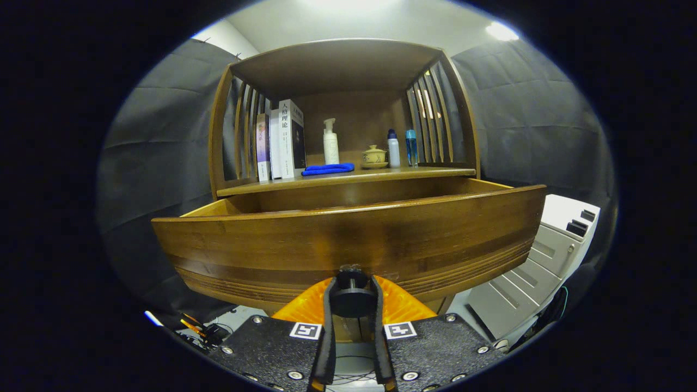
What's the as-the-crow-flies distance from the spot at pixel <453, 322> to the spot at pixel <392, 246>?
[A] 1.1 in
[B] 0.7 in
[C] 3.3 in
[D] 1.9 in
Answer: [C]
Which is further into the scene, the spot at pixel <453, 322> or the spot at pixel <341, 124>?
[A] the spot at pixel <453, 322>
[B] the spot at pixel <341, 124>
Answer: [B]
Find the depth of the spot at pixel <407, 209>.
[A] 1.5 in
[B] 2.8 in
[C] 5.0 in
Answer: [C]
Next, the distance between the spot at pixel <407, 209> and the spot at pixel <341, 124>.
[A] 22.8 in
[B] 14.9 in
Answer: [A]
